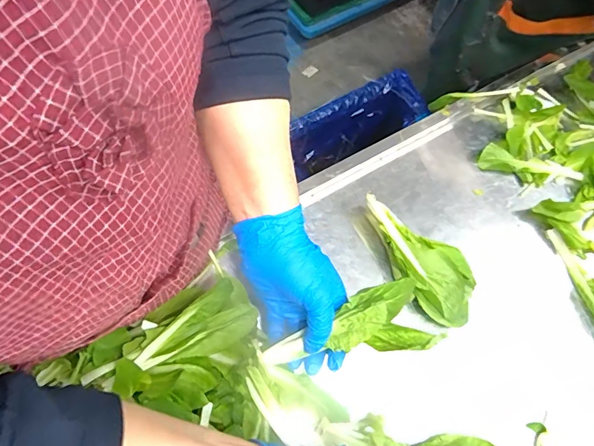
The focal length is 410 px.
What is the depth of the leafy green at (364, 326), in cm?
38.5
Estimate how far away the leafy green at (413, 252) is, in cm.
52.5
